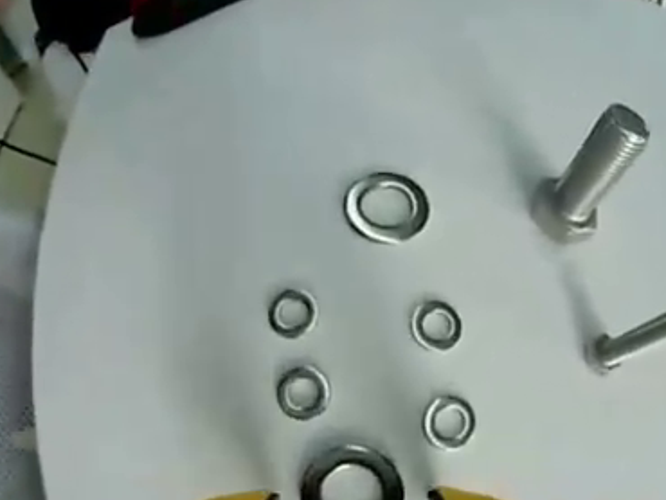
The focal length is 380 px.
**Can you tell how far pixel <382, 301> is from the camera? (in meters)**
That's 0.140 meters.

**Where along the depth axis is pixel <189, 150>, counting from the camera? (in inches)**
7.4 inches from the camera.

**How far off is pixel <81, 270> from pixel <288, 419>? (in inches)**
My estimate is 5.0 inches.

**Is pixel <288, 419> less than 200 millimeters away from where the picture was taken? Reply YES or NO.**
YES.

